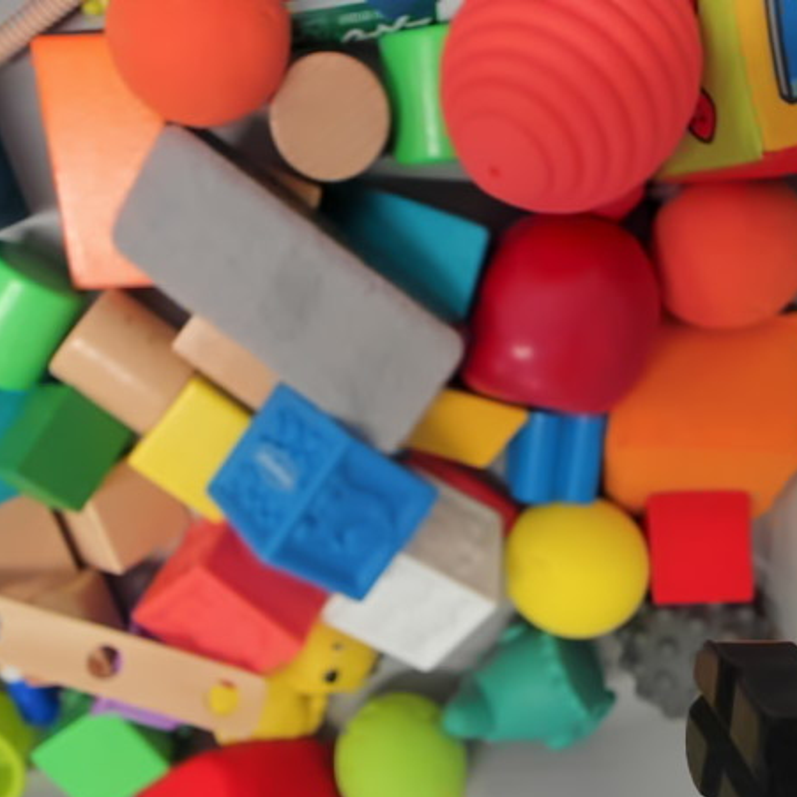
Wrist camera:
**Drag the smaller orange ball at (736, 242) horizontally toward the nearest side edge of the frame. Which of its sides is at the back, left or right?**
left

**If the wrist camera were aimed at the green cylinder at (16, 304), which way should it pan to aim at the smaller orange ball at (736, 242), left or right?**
right

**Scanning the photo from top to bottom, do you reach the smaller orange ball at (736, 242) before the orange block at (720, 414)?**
yes

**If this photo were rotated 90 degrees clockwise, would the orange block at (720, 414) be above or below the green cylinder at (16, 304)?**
below

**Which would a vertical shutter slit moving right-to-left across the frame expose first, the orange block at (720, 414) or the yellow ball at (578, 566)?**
the orange block

